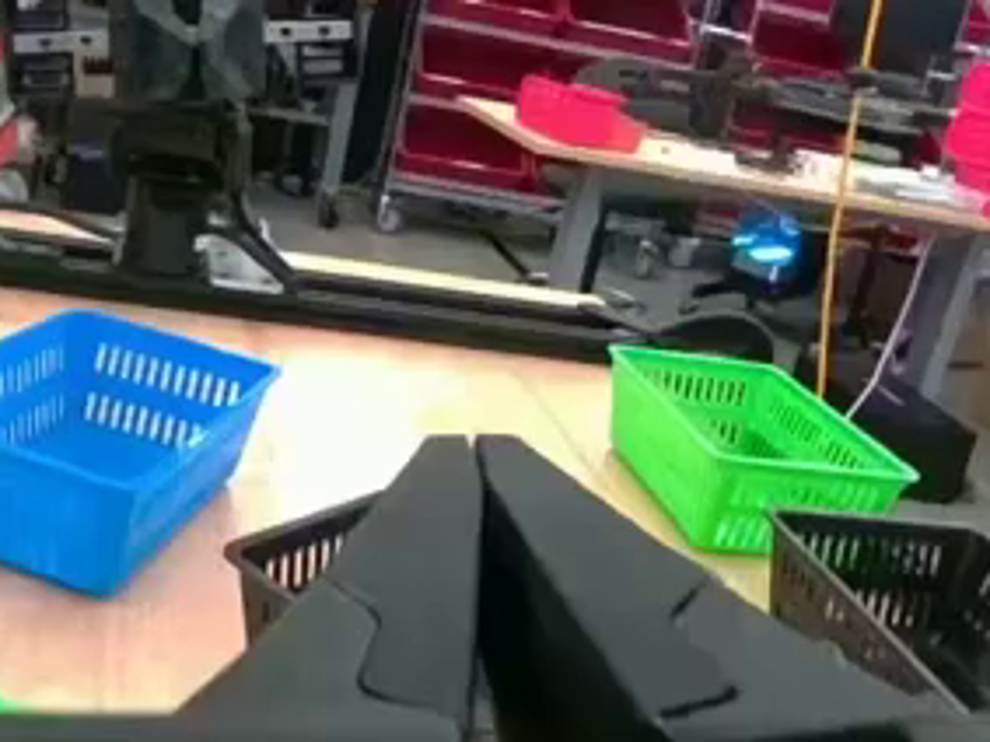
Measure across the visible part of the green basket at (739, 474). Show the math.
True size ≈ 15.7 cm
Opposite edges: (612, 441), (914, 478)
Size in pixels = √((914 − 612)² + (478 − 441)²) = 304 px
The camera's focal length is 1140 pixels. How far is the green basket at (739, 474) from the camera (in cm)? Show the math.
Depth = focal length × true size / size in pixels = 1140 × 15.7 / 304 = 58.9 cm
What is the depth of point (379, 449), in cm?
59.9
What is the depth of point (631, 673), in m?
0.06
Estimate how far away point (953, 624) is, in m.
0.50
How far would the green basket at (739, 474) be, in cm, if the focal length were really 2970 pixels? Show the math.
Depth = focal length × true size / size in pixels = 2970 × 15.7 / 304 = 153.4 cm
